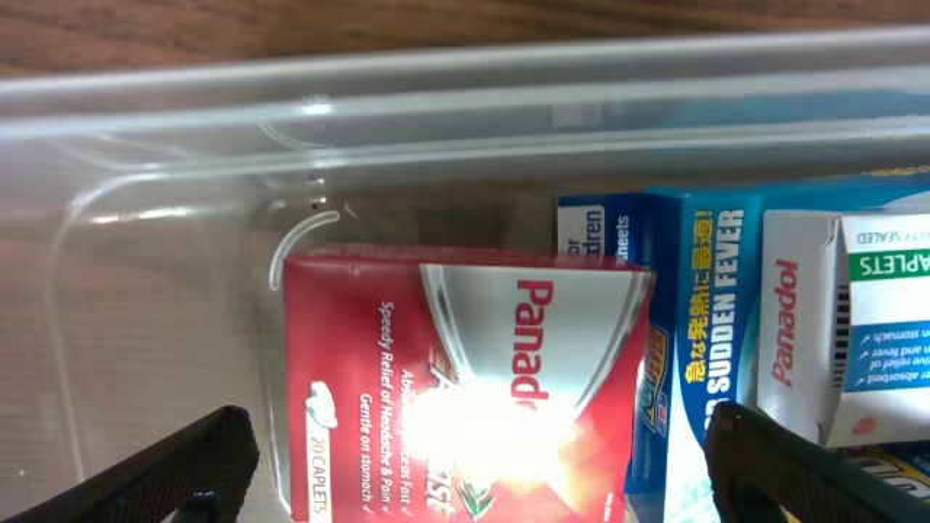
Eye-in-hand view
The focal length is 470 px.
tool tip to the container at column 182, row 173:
11.4 cm
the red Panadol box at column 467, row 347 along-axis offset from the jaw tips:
2.0 cm
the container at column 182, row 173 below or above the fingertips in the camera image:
above
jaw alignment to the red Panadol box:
0.1 cm to the right; 0.5 cm up
